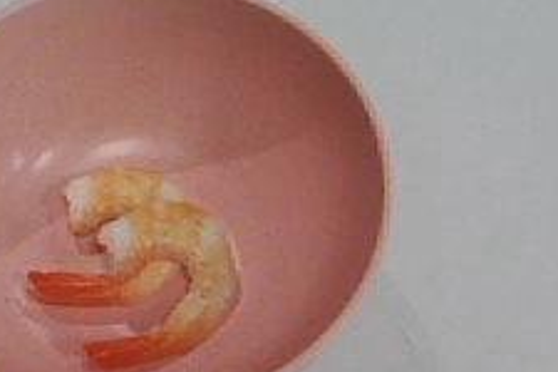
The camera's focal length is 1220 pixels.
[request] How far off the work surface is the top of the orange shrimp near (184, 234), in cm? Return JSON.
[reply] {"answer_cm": 2.5}
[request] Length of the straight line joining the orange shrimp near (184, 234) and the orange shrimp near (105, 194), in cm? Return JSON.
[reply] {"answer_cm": 2.9}
